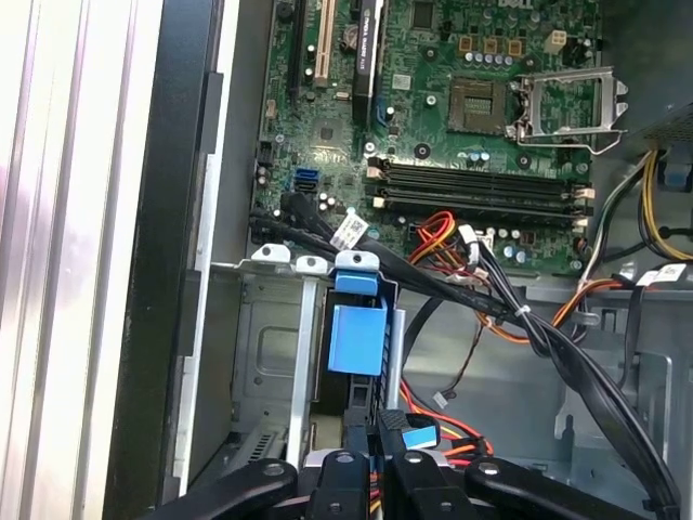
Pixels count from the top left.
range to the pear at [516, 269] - not visible
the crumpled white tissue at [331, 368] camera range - crumpled white tissue not visible
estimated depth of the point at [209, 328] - 24.4 cm
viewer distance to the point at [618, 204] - 30.8 cm
